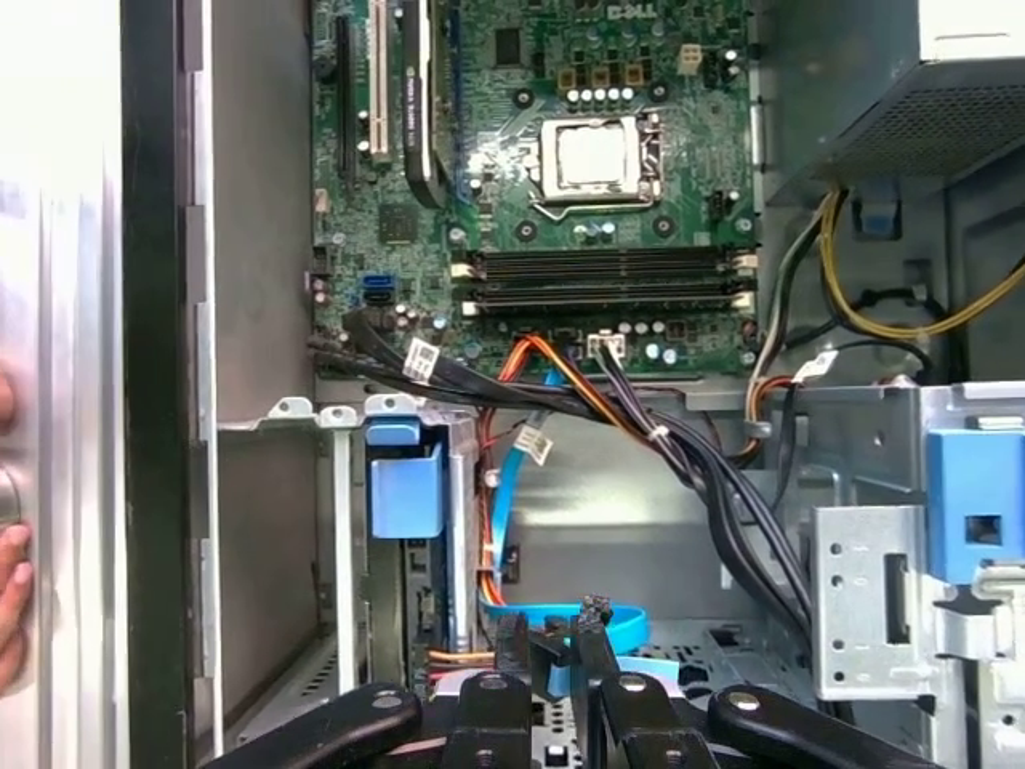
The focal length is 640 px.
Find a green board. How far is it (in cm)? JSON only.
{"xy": [556, 52], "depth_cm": 35.2}
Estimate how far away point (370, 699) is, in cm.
10.6
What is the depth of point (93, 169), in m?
0.384
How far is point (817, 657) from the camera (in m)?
0.199
